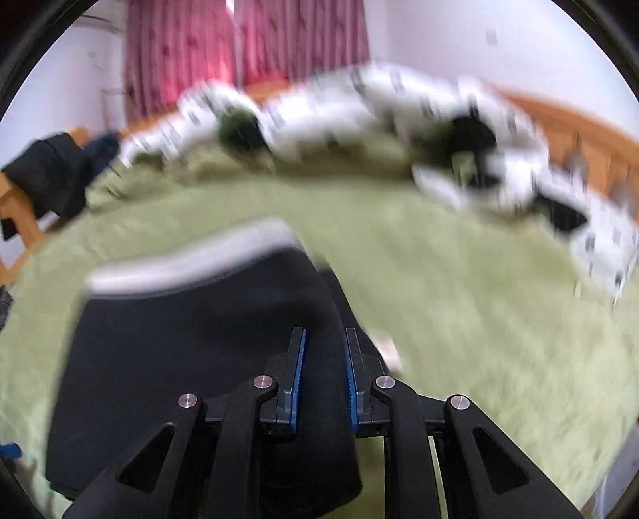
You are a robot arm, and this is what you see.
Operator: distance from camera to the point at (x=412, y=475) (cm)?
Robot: Maybe 4.1 cm.
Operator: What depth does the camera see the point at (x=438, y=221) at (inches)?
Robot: About 16.9 in from the camera.
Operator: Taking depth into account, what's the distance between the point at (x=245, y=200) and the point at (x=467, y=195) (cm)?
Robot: It comes to 47.9 cm.
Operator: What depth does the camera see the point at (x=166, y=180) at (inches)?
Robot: The point at (x=166, y=180) sits about 23.8 in away.
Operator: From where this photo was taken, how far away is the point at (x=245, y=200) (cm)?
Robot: 51.2 cm or so.
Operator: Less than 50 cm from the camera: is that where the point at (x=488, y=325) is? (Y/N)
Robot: Y
